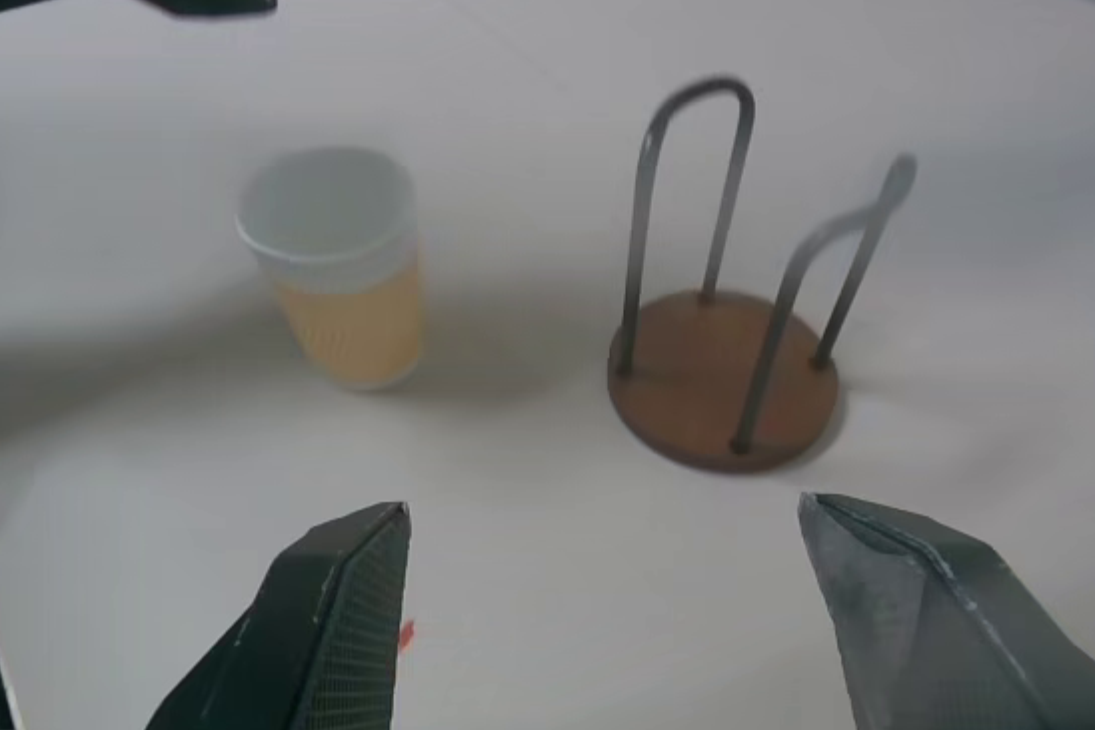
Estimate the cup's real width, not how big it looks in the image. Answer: 59 mm.
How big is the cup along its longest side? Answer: 96 mm.
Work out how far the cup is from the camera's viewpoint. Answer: 297 mm.
